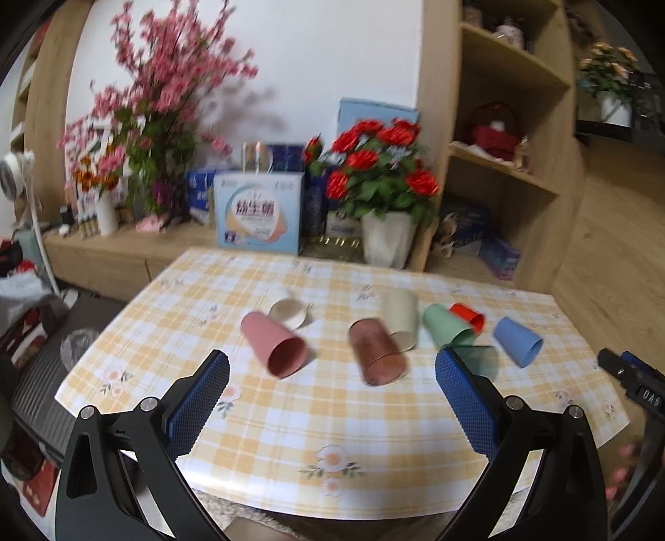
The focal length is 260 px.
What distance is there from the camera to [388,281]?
0.647 metres

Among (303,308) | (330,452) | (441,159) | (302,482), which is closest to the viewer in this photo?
(302,482)

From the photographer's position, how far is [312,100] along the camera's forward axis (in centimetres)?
79.3

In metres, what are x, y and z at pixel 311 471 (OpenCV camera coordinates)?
(-0.022, 0.227, 0.236)

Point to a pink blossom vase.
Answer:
[106,214]

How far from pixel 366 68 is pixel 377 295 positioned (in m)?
0.822

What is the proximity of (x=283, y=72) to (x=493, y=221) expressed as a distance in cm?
104.1

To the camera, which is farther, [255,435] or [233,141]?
[233,141]

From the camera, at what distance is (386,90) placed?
74.4 cm

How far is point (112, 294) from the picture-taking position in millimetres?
818

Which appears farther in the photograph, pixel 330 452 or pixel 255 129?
pixel 255 129

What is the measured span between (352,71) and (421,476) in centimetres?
111.7

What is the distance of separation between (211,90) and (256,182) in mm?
589

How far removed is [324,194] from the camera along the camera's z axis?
84.1cm

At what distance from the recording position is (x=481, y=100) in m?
0.661

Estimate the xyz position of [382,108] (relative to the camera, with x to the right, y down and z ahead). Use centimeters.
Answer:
(17.5, -56.5, 71.5)

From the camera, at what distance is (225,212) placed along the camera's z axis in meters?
0.735

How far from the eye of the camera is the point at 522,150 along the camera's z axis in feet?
1.798
